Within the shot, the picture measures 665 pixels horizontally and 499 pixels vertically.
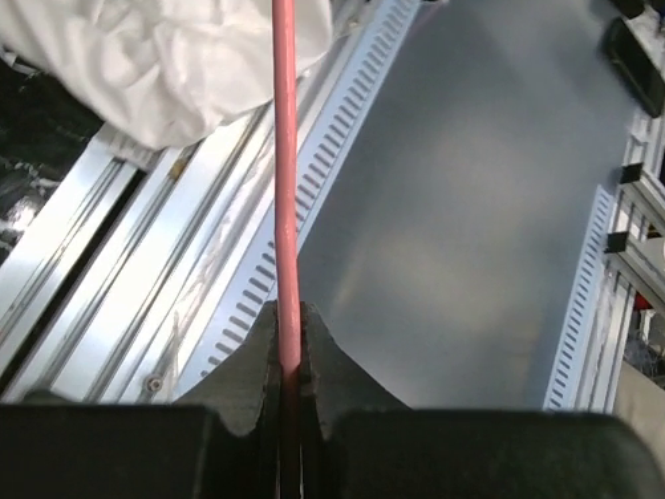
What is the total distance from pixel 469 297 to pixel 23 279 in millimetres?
387

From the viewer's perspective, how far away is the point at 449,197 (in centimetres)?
51.6

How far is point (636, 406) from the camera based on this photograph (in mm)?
882

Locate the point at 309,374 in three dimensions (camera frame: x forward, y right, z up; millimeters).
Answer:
(88, -4, -21)

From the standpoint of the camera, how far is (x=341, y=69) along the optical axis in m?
0.459

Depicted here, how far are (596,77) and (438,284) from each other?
42.0 cm

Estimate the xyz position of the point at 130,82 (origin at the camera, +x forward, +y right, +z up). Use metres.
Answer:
(0.332, -0.134, 0.110)

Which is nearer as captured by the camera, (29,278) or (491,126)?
(29,278)

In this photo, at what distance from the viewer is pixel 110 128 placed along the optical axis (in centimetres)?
34.2

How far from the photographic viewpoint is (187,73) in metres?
0.347

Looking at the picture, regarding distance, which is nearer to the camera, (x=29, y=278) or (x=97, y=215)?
(x=29, y=278)

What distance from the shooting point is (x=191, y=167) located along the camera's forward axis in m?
0.371

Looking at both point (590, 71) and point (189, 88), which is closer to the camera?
point (189, 88)

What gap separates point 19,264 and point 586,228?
60.7 cm

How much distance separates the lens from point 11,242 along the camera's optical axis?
0.987ft

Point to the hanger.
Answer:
[284, 118]

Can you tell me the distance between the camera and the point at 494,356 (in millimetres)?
528

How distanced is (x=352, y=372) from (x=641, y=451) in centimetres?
6.0
